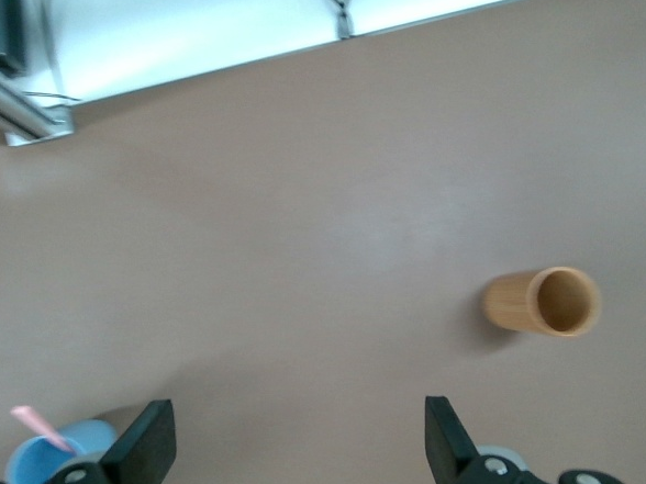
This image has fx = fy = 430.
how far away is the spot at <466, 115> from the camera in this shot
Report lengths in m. 0.630 m from the camera.
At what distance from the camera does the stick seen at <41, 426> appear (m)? Roughly 0.458 m from the viewpoint.
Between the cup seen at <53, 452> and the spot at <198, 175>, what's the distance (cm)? Straight line: 38.5 cm.
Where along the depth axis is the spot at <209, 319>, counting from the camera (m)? Depth: 0.580 m.
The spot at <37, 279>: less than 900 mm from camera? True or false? True
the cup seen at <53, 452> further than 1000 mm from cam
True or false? False
